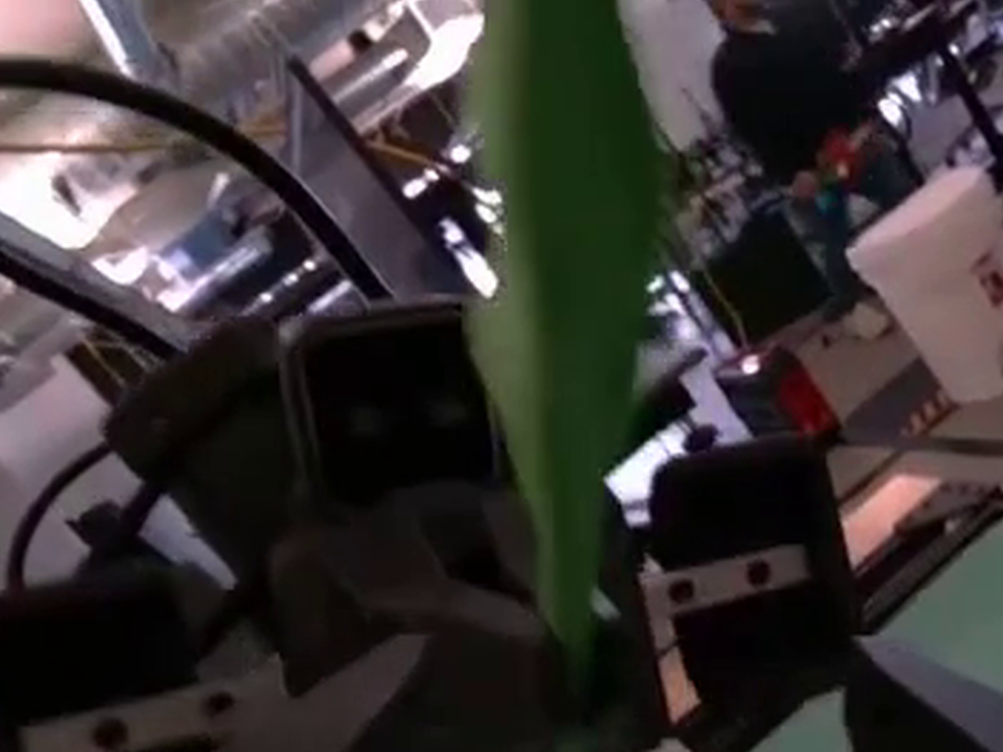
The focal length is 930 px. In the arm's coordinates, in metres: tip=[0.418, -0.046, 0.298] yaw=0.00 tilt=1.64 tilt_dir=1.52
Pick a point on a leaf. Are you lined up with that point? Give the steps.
Leaf: at (559, 340)
Spot straight below the gripper: (651, 669)
Error right in the picture ≈ 0.015 m, after correcting for the viewing angle (in raw pixels, the point is left of the landing spot)
Error up in the picture ≈ -0.011 m, after correcting for the viewing angle (in raw pixels, the point is above the landing spot)
Picture right, in the arm's axes = (cos(yaw), sin(yaw)) = (cos(0.00), sin(0.00)) = (1.000, 0.000)
Picture up, in the arm's axes = (-sin(yaw), cos(yaw)) = (0.000, 1.000)
Move = error right × picture right + error up × picture up = 0.015 × (1.000, 0.000) + (-0.011) × (0.000, 1.000) = (0.015, -0.011) m
Target = tip + move = (0.418, -0.046) + (0.015, -0.011) = (0.433, -0.057) m
Distance to move = √(0.015² + (-0.011)²) = 0.019 m
Lined up (within 0.02 m)? 0.019 < 0.02, so yes
